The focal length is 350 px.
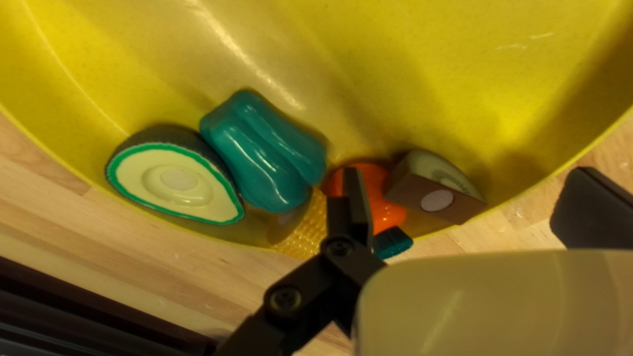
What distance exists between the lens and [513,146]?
17.2 centimetres

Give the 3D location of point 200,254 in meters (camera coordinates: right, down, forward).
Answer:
(-0.080, 0.049, 0.241)

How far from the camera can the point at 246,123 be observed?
149 millimetres

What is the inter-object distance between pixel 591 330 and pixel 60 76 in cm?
18.5

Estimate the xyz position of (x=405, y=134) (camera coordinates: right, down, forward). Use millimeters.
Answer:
(44, -23, 172)

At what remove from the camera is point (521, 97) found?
158mm

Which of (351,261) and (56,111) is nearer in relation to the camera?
(351,261)

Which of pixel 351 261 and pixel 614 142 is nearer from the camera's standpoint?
pixel 351 261

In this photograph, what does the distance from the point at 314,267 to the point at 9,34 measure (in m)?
0.136

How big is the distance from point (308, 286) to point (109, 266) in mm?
213

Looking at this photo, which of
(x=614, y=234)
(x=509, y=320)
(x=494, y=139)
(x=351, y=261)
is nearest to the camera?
(x=509, y=320)

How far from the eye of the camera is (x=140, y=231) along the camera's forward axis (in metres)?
0.222

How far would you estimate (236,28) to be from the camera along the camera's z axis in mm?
134

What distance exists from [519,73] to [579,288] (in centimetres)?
11.1

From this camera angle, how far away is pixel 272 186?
16.0cm

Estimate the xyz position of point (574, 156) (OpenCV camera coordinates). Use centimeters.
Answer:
(11.3, -1.2, 15.4)

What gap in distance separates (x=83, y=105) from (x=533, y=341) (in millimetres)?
175

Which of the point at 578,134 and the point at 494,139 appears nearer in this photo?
the point at 578,134

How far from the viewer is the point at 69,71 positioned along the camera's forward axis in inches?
5.62

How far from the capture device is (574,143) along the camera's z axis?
154 mm

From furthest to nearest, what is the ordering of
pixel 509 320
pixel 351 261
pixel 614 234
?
pixel 614 234
pixel 351 261
pixel 509 320

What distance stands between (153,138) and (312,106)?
0.226 feet

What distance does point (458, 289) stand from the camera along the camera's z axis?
70 millimetres
